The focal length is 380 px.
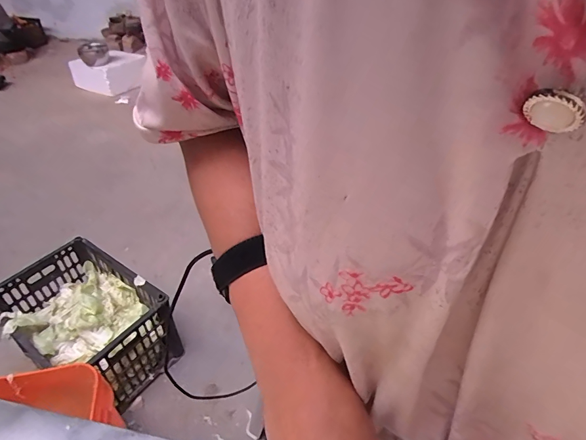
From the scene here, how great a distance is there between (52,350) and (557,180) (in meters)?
1.250

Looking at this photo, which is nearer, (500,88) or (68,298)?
(500,88)

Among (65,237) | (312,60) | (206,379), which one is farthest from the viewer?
(65,237)

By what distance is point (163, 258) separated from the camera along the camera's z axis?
172.1cm

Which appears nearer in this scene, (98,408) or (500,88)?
(500,88)

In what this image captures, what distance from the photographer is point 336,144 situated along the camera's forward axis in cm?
14.3

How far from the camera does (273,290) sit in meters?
0.244

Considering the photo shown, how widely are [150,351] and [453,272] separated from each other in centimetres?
117.3

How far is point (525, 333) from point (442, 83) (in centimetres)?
10.1

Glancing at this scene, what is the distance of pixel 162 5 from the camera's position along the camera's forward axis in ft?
0.744

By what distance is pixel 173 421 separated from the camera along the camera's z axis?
1.073 metres

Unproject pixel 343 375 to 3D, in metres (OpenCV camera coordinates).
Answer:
(0.030, 0.096, 0.234)

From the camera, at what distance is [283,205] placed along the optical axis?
0.595 feet

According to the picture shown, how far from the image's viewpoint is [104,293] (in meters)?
1.161

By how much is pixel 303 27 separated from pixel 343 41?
2.0cm

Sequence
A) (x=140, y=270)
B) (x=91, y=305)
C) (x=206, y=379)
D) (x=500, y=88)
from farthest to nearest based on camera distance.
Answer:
1. (x=140, y=270)
2. (x=206, y=379)
3. (x=91, y=305)
4. (x=500, y=88)

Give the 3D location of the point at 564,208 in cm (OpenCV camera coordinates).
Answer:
(8.3, -0.4, 12.2)

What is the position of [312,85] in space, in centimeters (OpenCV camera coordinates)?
(0.7, -5.0, 14.1)

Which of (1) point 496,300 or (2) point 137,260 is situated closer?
(1) point 496,300

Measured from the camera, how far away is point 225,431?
1081 mm

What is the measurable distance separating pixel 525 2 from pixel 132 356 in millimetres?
1194

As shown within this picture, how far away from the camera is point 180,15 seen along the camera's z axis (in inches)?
8.15

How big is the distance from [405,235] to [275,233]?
0.244ft
